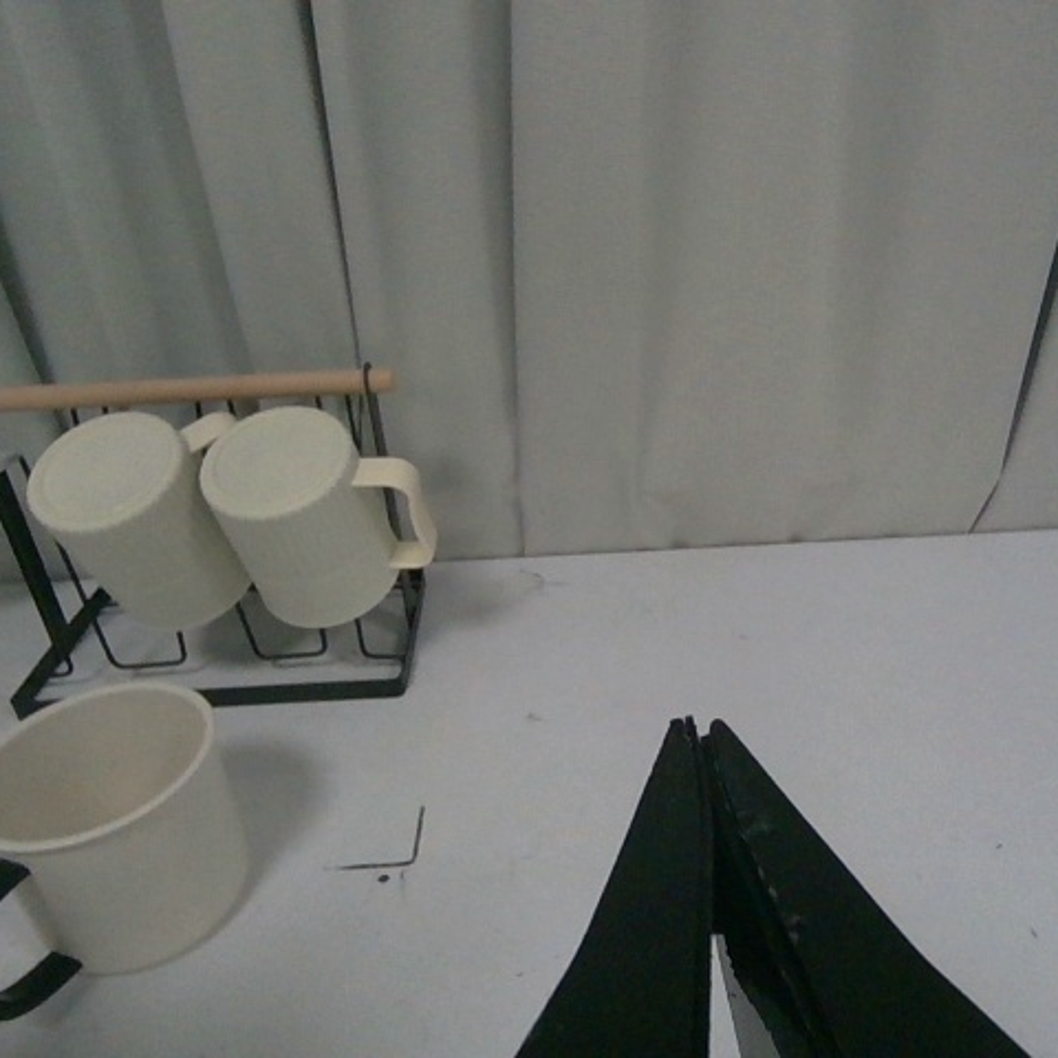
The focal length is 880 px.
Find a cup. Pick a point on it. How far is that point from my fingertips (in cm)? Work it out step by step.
Where the fingertips would meet: at (661, 736), depth: about 10.0 cm
Cup: at (102, 803), depth: about 40.2 cm
Ahead = object depth - fingertip depth = 40.2 - 10.0 = 30.2 cm
Right of the fingertips: about -23.4 cm
Down from the fingertips: about 9.9 cm
Straight-line distance = sqrt(ahead^2 + right^2 + down^2) = sqrt(30.2^2 + (-23.4)^2 + 9.9^2) = 39.5 cm
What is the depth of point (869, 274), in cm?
52.1
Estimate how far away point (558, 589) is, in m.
0.611
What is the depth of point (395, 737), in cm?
48.5
